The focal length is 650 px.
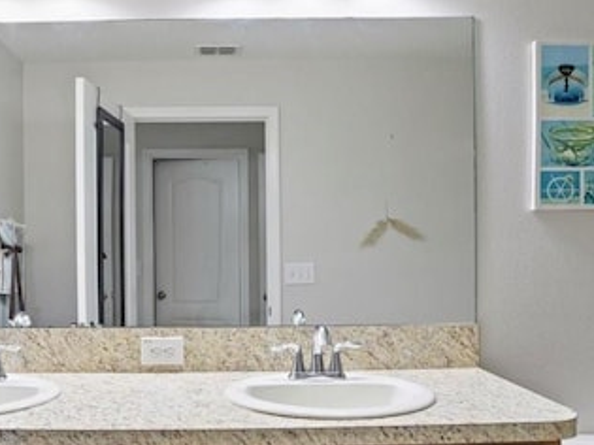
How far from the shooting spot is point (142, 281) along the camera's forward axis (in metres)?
1.94

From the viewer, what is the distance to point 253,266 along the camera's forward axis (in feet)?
6.54

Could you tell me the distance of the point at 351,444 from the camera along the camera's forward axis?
140 cm

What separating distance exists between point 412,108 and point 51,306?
1.26 m

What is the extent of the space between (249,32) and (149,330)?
958 mm

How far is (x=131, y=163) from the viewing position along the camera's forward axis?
6.41 ft

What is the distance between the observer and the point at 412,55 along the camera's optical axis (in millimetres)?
2066

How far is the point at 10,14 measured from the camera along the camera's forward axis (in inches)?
75.2

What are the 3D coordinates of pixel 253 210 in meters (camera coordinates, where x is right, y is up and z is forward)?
(-0.14, 0.04, 2.00)

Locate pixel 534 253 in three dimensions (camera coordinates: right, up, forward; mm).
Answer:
(707, -96, 2101)

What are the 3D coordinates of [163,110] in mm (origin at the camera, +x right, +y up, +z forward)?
(-414, 344, 1959)

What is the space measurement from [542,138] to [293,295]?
0.88 m

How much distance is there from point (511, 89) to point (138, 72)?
1.14m

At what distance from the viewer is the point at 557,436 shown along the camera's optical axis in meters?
1.48

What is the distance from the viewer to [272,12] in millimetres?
2010

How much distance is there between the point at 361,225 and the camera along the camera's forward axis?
2.04 meters

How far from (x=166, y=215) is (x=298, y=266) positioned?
1.43 ft

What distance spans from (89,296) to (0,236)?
34 centimetres
